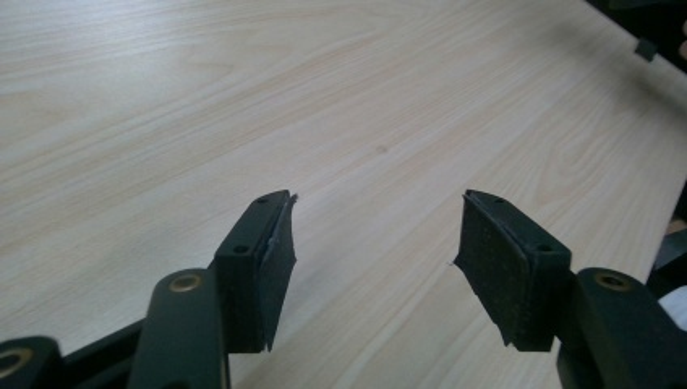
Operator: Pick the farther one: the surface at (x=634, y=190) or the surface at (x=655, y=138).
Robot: surface at (x=655, y=138)
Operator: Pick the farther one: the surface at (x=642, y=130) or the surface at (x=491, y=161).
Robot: surface at (x=642, y=130)
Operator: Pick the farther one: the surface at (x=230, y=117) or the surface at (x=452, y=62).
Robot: surface at (x=452, y=62)
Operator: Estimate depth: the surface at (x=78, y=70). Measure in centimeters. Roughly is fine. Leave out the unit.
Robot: 17
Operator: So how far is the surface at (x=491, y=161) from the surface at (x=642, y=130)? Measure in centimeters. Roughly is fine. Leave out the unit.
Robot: 20
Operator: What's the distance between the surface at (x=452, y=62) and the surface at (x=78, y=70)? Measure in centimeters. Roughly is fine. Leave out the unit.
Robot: 25
